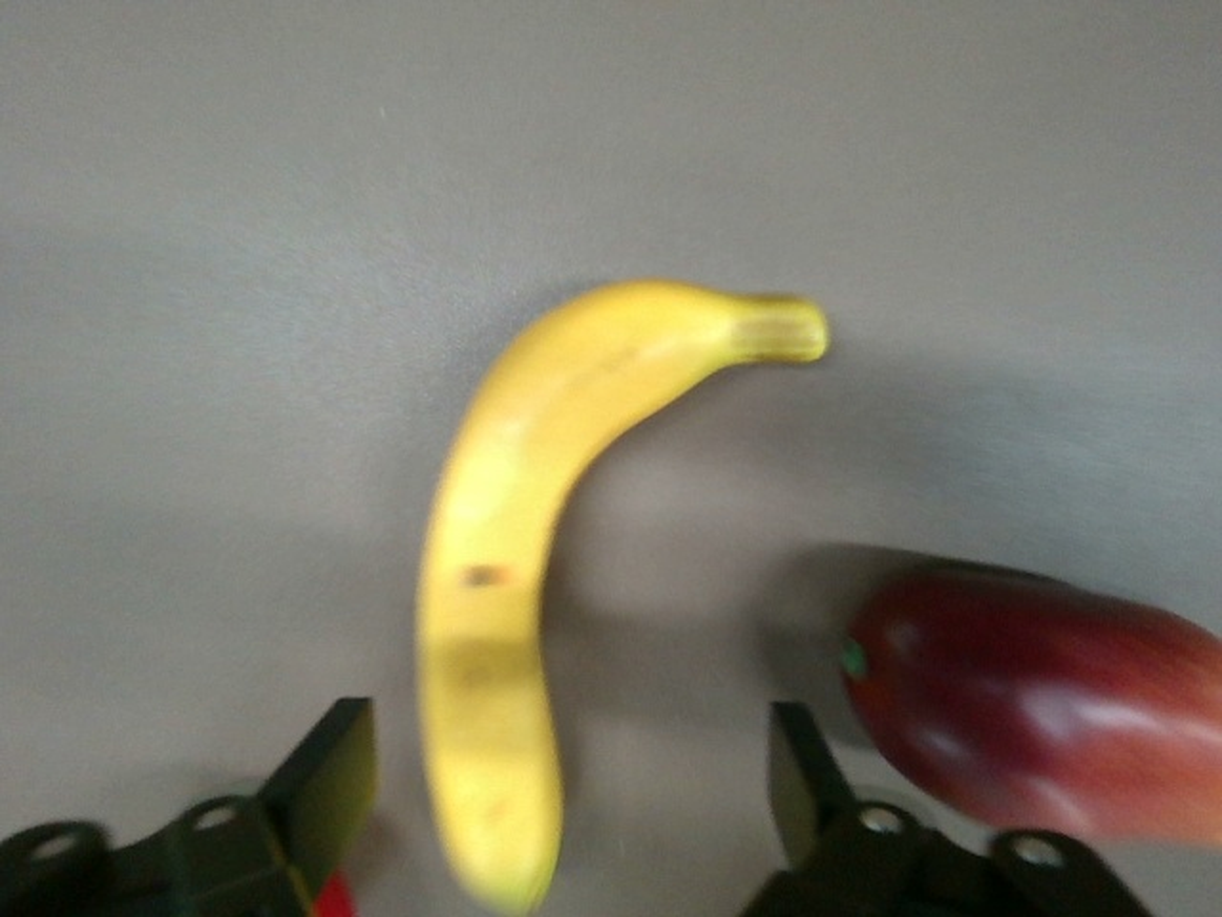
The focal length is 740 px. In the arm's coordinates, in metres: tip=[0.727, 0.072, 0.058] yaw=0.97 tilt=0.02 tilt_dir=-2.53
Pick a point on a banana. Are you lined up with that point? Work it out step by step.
Banana: pixel (506, 629)
Where the gripper would land: (588, 652)
Offset right in the image ≈ -0.017 m
Offset up in the image ≈ 0.018 m
Image right, in the arm's axes = (cos(yaw), sin(yaw)) = (cos(0.97), sin(0.97)) = (0.565, 0.825)
Image up, in the arm's axes = (-sin(yaw), cos(yaw)) = (-0.825, 0.565)
Move = offset right × image right + offset up × image up = -0.017 × (0.565, 0.825) + 0.018 × (-0.825, 0.565) = (-0.024, -0.004) m
Goal = tip + move = (0.727, 0.072) + (-0.024, -0.004) = (0.703, 0.068) m
Distance to move = √((-0.024)² + (-0.004)²) = 0.024 m
Lined up (within 0.02 m)? 0.024 ≥ 0.02, so no
